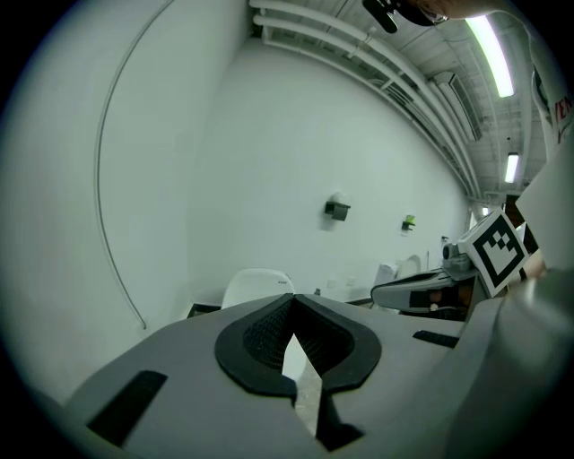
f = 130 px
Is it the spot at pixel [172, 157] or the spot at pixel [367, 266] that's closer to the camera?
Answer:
the spot at pixel [172, 157]
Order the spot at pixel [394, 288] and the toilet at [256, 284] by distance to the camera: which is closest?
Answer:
the spot at pixel [394, 288]
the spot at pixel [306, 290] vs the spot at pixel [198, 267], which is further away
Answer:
the spot at pixel [306, 290]
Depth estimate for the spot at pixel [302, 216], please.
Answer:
41.8 inches
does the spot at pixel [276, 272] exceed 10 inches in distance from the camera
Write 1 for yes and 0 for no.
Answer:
1
